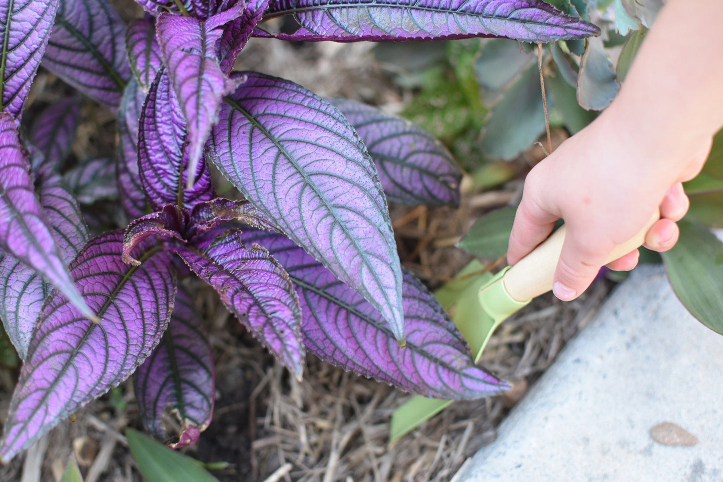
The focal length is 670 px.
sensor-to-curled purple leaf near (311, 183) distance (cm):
27.2
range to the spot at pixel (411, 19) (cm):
28.9
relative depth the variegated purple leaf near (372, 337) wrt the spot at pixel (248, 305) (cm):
5.2
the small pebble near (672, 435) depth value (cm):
32.8
